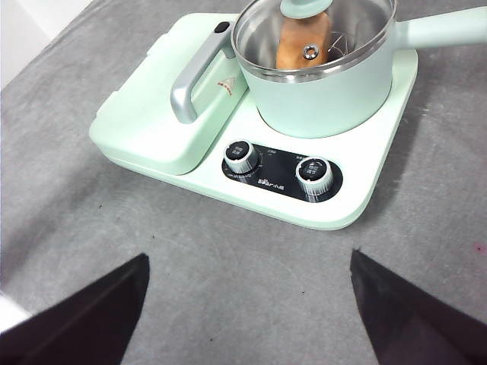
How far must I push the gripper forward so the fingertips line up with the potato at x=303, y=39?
25.1 cm from the fingertips.
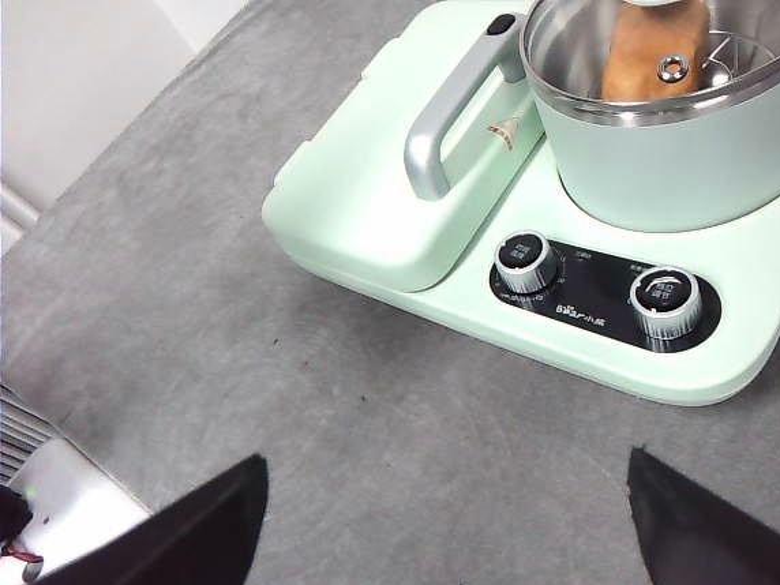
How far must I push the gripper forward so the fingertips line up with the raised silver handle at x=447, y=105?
29.5 cm from the fingertips.
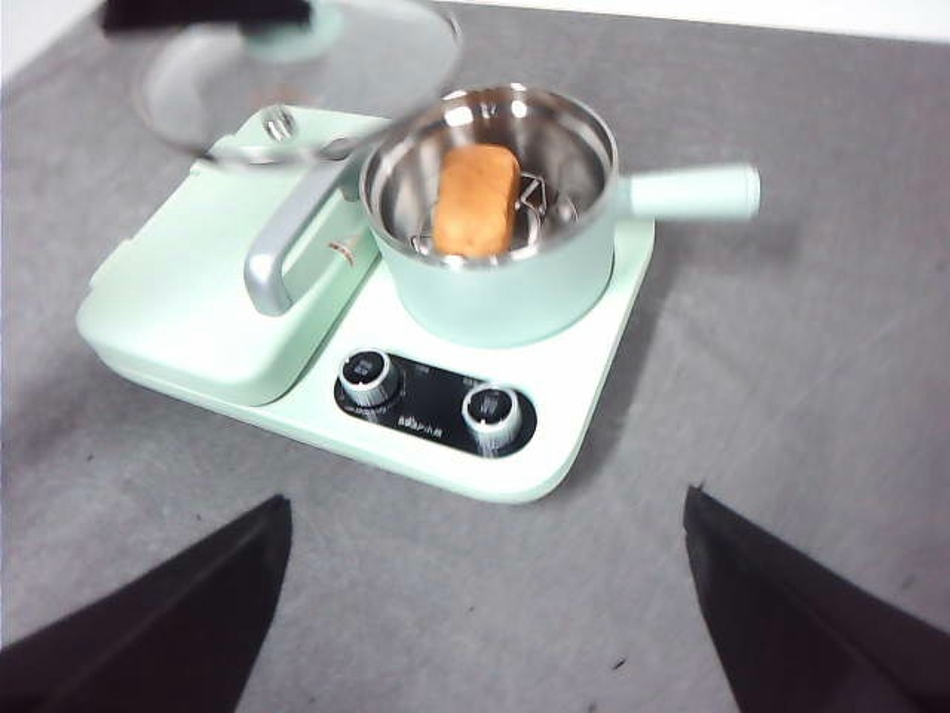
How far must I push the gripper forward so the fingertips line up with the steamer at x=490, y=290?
26.5 cm from the fingertips.
